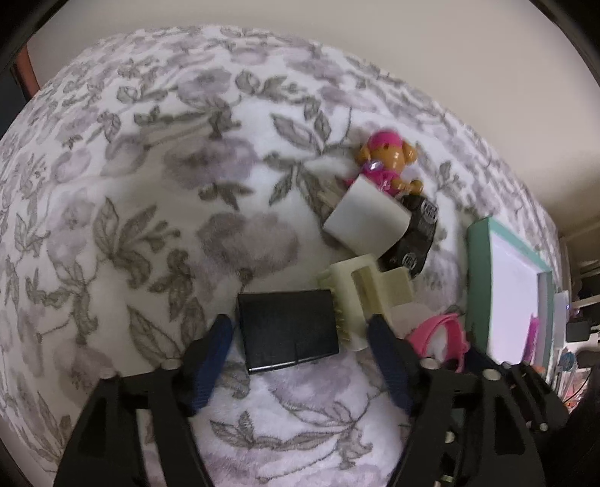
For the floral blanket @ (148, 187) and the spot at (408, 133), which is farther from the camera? Farther: the spot at (408, 133)
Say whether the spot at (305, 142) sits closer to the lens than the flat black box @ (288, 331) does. no
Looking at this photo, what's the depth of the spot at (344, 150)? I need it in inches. I'd say 7.5 in.
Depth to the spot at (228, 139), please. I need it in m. The camera is 0.170 m from the spot at (228, 139).
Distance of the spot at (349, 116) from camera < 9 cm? no
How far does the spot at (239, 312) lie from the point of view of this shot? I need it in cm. It's about 10.8 cm away.
